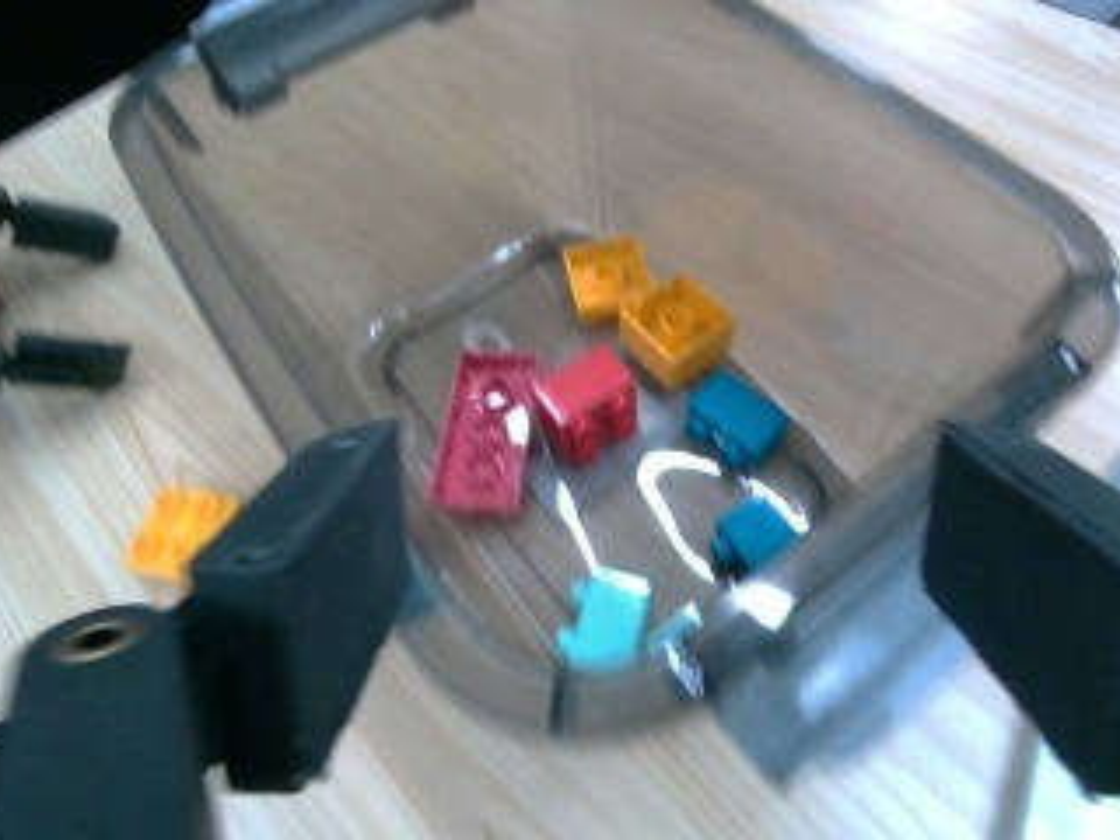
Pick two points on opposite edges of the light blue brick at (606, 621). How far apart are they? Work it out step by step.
Real span ≈ 2.1 cm
Edges: (576, 616), (644, 629)
Span in the image = √((644 − 576)² + (629 − 616)²) = 69 px
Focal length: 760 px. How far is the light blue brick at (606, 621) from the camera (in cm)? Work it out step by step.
Depth = focal length × real span / span in the image = 760 × 2.1 / 69 = 23.1 cm
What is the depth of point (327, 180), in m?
0.277
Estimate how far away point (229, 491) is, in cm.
29.3
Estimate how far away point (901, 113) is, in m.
0.184
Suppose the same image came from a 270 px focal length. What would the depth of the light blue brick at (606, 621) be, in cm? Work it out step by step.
Depth = focal length × real span / span in the image = 270 × 2.1 / 69 = 8.2 cm
